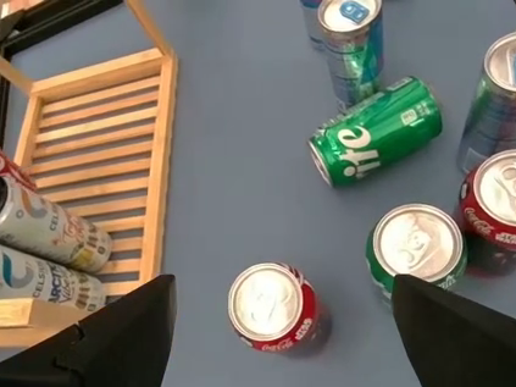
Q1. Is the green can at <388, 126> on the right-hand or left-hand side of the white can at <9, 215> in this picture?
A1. Right.

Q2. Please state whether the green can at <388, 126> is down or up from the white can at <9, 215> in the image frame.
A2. Up.

